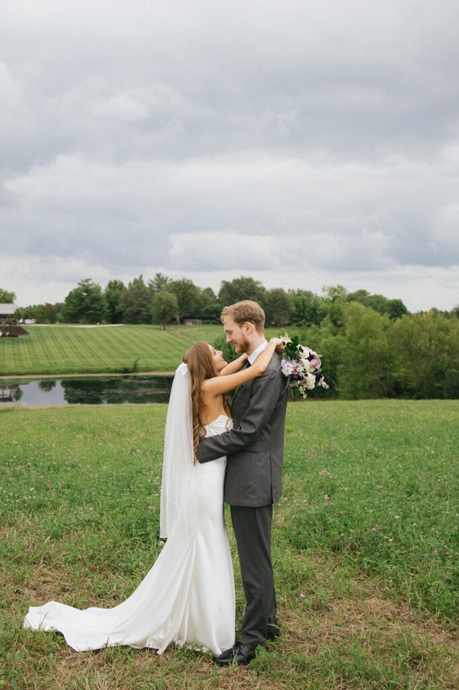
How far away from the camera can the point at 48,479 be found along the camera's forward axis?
960 centimetres

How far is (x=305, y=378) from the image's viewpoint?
487 centimetres

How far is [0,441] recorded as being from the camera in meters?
13.6

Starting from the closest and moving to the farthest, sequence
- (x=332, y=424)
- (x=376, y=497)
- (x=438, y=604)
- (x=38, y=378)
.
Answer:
(x=438, y=604) → (x=376, y=497) → (x=332, y=424) → (x=38, y=378)

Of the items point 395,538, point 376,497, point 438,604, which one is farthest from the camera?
point 376,497

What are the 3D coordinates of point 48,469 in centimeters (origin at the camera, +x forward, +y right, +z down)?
(1046, -346, 239)

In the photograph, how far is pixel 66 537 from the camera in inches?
288

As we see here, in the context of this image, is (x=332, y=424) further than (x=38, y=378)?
No

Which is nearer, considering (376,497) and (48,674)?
(48,674)

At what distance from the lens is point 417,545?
6730 mm

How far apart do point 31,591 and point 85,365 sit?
72429 mm

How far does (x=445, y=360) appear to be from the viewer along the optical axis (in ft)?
177

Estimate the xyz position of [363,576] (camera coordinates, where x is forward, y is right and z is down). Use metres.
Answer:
(6.36, 1.56, 2.69)

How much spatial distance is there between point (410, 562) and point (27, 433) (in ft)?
38.6

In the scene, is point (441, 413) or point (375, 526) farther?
point (441, 413)

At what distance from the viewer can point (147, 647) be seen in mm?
5035

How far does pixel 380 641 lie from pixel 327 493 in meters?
3.83

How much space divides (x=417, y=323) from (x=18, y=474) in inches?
2038

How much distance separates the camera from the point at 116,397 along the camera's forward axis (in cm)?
4991

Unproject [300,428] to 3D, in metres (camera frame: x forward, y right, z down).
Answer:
(15.66, 2.03, 2.38)

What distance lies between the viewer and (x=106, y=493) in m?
8.73

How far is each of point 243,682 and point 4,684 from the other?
6.44ft

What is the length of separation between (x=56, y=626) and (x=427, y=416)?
14765 mm
